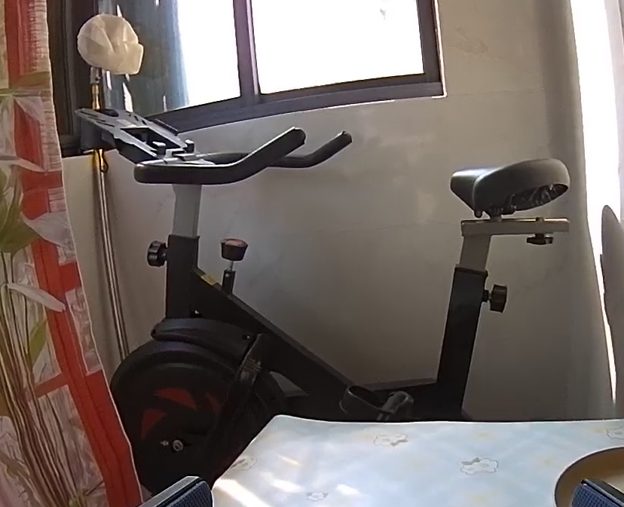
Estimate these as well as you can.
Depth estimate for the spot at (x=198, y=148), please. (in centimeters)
141.9 cm.
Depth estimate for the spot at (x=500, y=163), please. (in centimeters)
123.3 cm.
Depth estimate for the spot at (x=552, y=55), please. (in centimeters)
115.4 cm.
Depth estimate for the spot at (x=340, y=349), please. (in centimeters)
141.6 cm.
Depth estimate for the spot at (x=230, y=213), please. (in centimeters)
144.2 cm.
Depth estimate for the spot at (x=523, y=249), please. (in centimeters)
125.9 cm.
